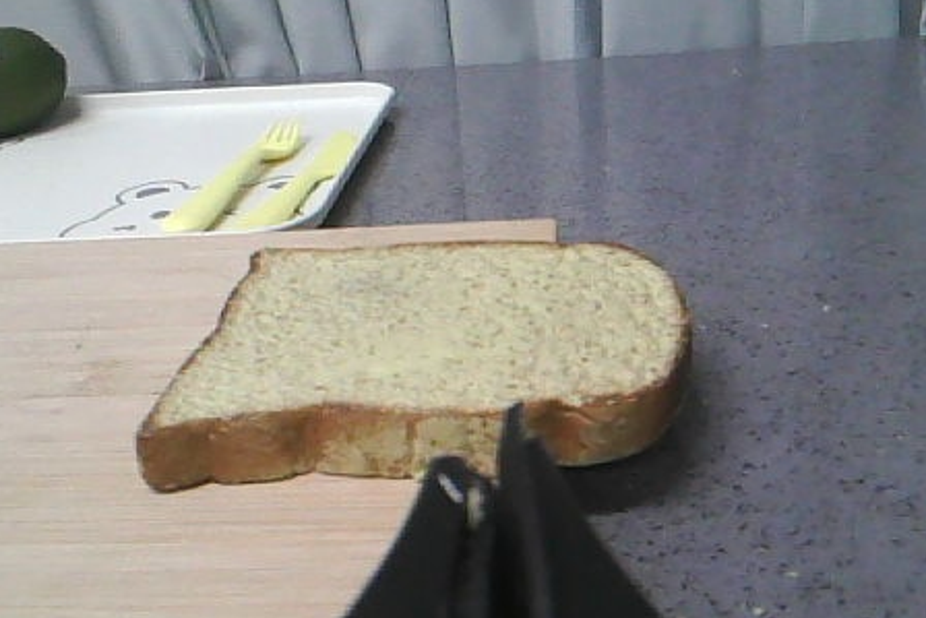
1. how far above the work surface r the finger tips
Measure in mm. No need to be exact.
93
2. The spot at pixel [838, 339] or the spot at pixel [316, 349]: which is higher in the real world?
spot at pixel [316, 349]
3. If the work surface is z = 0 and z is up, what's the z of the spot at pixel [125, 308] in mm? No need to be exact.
15
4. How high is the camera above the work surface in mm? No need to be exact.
167
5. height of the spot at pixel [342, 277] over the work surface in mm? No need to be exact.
34
